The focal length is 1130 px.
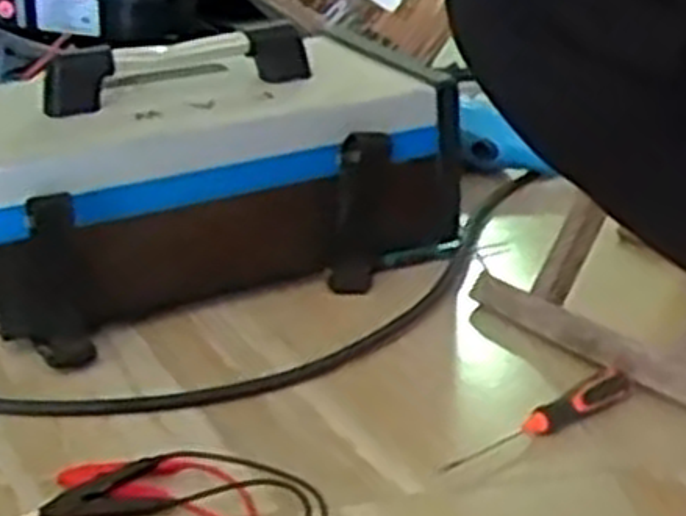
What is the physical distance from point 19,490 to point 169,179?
291mm

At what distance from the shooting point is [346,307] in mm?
987

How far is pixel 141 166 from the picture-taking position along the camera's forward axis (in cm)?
91.4

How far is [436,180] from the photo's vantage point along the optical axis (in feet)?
3.40

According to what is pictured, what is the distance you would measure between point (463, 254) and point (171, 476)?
401mm

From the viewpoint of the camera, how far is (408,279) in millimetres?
1028

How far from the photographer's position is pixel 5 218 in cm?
86.9

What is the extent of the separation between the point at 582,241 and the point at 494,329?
10.7 cm

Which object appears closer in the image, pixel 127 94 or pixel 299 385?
pixel 299 385

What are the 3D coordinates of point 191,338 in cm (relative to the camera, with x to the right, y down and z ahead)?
(-12.6, 6.7, 93.9)

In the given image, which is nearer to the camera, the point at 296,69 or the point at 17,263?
the point at 17,263

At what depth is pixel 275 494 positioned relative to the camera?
706mm

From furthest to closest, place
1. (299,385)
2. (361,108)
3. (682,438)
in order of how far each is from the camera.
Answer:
(361,108) > (299,385) > (682,438)

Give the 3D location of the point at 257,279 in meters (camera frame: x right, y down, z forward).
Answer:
(-0.076, 0.019, 0.993)

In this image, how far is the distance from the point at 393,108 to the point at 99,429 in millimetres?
375

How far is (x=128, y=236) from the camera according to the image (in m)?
0.93

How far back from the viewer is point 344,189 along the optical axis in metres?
0.99

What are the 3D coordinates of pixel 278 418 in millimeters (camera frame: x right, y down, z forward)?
(-47, 117, 820)

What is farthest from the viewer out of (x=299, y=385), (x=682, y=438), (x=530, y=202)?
(x=530, y=202)

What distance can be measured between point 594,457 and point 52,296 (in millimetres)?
444

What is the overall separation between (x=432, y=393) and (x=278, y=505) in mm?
194

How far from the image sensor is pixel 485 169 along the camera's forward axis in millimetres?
1236

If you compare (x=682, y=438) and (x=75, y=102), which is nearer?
(x=682, y=438)
